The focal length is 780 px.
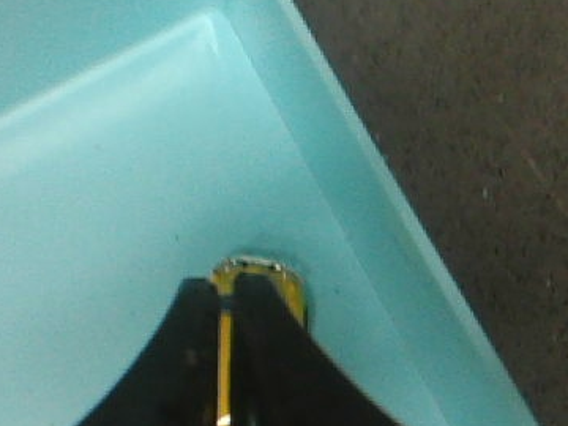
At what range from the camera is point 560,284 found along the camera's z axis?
328 mm

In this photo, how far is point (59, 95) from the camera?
1.138 feet

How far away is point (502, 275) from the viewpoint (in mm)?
330

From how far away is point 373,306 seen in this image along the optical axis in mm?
319

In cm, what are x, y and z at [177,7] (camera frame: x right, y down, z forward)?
(-4.7, -9.2, 33.9)

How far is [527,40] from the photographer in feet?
1.17

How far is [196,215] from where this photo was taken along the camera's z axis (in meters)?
0.34

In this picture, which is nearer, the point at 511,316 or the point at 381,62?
the point at 511,316

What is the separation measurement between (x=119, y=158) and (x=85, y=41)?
5.3cm

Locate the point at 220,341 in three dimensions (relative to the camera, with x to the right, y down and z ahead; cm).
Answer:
(-0.8, 1.6, 10.0)

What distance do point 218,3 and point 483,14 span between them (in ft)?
0.40

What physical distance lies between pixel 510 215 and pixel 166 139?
0.491 feet

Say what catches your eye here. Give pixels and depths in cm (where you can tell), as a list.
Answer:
- yellow beetle [291,291]
- open blue box [30,40]: 31.2 cm

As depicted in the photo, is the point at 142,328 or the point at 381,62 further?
the point at 381,62

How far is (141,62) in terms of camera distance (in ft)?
1.14

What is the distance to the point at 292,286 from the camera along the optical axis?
31.5 centimetres

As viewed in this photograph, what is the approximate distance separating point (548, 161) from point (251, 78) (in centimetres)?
13.1

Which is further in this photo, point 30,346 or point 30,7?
point 30,346
